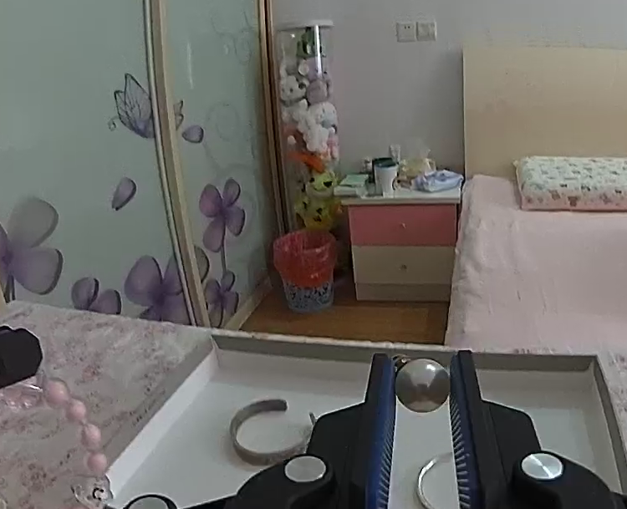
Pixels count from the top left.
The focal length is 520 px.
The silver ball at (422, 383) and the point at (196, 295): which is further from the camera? the point at (196, 295)
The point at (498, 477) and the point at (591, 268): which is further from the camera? the point at (591, 268)
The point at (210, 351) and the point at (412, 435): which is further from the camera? the point at (210, 351)
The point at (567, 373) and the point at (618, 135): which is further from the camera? the point at (618, 135)
